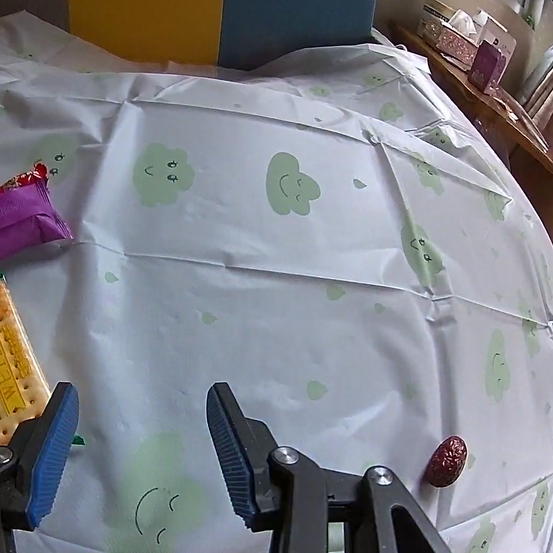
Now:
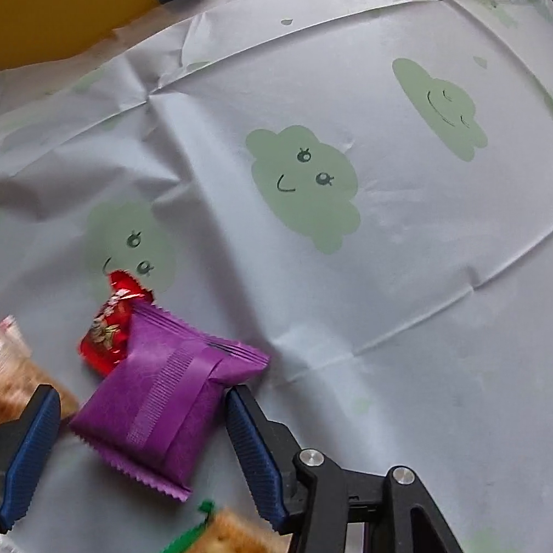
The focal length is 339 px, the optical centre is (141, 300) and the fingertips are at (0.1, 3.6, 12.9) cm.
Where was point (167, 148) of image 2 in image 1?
[109, 127]
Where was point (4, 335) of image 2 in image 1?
out of view
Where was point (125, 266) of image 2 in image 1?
[45, 164]
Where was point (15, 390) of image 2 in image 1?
out of view
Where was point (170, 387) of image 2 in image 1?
[17, 208]
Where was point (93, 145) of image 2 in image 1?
[76, 107]
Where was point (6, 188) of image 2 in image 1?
[16, 102]
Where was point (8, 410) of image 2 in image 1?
out of view
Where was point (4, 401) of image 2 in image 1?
out of view
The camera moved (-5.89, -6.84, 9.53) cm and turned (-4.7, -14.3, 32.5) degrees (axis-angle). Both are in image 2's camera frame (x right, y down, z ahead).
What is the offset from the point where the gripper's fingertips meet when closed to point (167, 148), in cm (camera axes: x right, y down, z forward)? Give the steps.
Same point in image 1: (109, 127)
Lens distortion: too large to triangulate
Depth by eye ≈ 15.7 cm
Right of the camera ≈ 1.3 cm
Down from the camera ≈ -7.6 cm
Offset = (right, down, depth) - fingertips = (1.3, -7.6, 15.7) - (0.1, 3.6, 12.9) = (1.2, -11.2, 2.8) cm
Between the fingers? no
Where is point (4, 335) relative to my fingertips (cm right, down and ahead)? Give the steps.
Same point in image 1: out of view, so can't triangulate
Depth by eye ≈ 15.8 cm
Right of the camera ≈ -6.8 cm
Down from the camera ≈ 1.7 cm
Offset = (right, down, depth) - fingertips = (-6.8, 1.7, 15.8) - (0.1, 3.6, 12.9) = (-6.9, -1.9, 2.9) cm
Between the fingers? no
